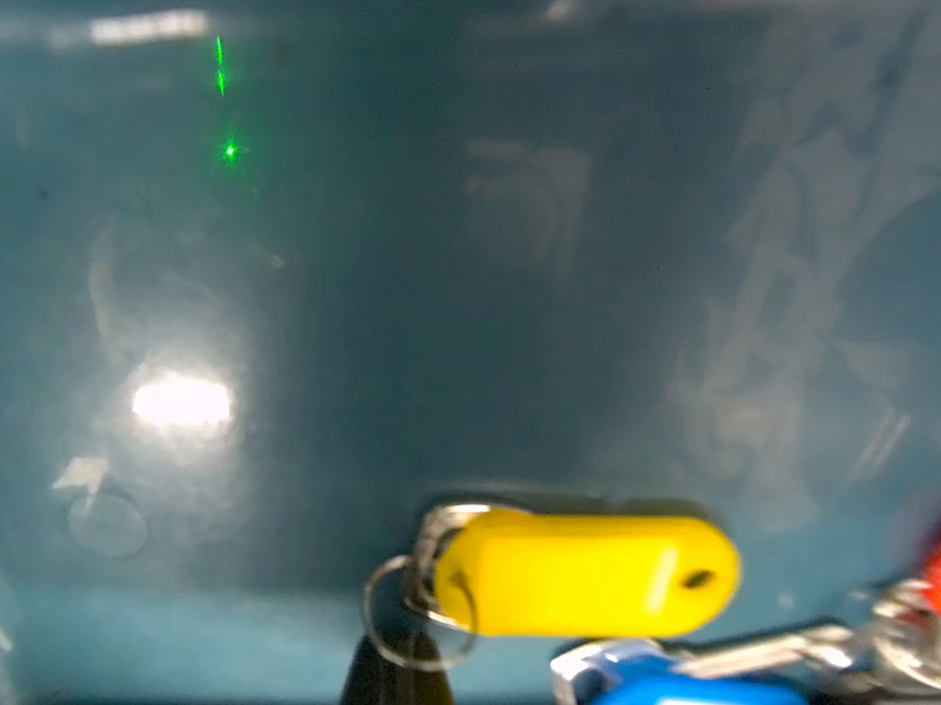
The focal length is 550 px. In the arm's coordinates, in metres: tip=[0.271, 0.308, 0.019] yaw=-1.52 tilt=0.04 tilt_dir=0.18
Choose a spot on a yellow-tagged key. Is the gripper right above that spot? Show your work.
Yellow-tagged key: pixel (532, 573)
Where the gripper would land: (417, 647)
Offset right in the picture ≈ 0.018 m
Offset up in the picture ≈ 0.018 m
Picture right, in the arm's axes = (cos(yaw), sin(yaw)) = (cos(-1.52), sin(-1.52)) = (0.051, -0.999)
Picture up, in the arm's axes = (-sin(yaw), cos(yaw)) = (0.999, 0.051)
Move = offset right · picture right + offset up · picture up = 0.018 · (0.051, -0.999) + 0.018 · (0.999, 0.051) = (0.019, -0.017) m
Goal = tip + move = (0.271, 0.308) + (0.019, -0.017) = (0.290, 0.291) m
Length of the move = √(0.019² + (-0.017)²) = 0.025 m
Lined up (within 0.02 m)? 0.025 ≥ 0.02, so no
